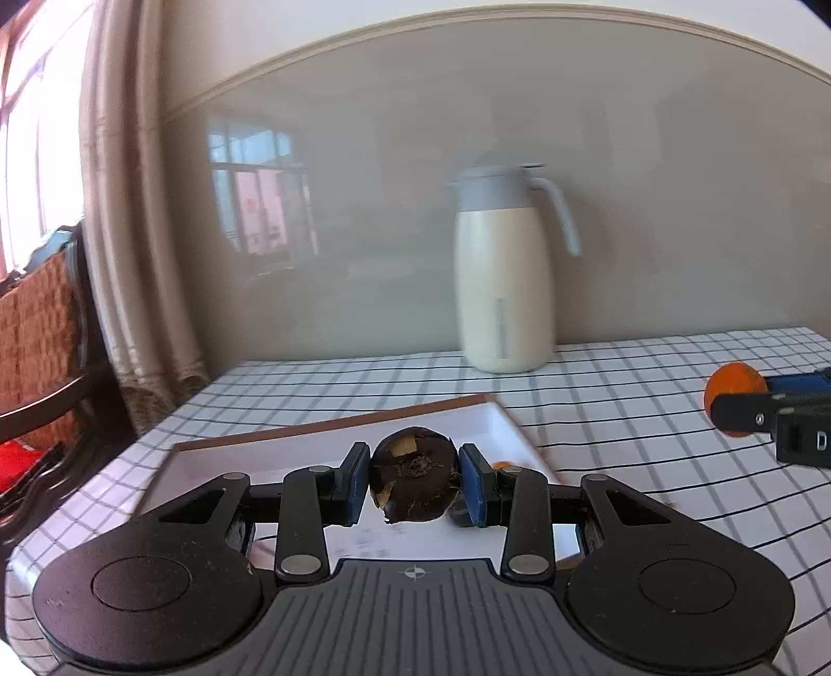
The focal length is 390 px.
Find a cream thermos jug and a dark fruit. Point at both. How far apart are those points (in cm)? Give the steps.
Cream thermos jug: at (503, 259), depth ≈ 46.5 cm
Dark fruit: at (414, 468), depth ≈ 13.3 cm
Offset in the image plane ≈ 19.6 cm
Depth offset = 46.5 - 13.3 = 33.2 cm
Straight-line distance = √(offset in the image plane² + depth offset²) = √(19.6² + 33.2²) = 38.6 cm
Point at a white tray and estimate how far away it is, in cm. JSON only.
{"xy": [266, 456], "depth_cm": 35.6}
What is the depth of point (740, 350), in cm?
45.0
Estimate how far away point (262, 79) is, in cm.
53.2
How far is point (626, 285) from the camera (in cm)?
54.6
